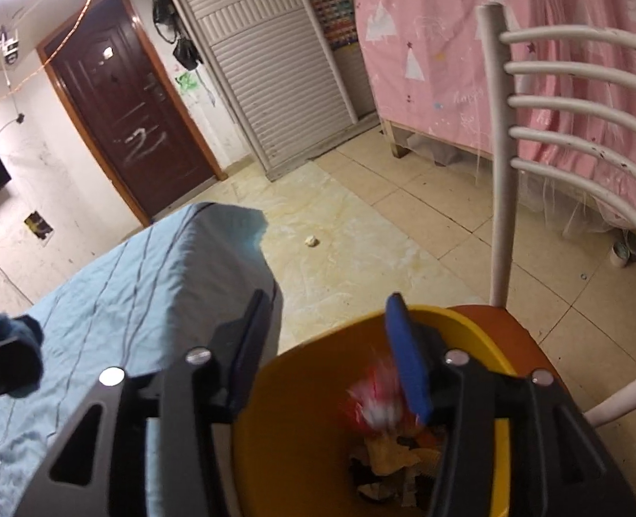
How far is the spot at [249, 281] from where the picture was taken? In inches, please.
13in

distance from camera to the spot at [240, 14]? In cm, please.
132cm

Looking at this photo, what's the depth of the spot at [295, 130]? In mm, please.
1898mm

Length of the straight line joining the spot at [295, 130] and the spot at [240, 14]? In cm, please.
88cm

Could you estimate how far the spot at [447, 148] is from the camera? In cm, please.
131cm

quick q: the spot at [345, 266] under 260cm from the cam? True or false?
true

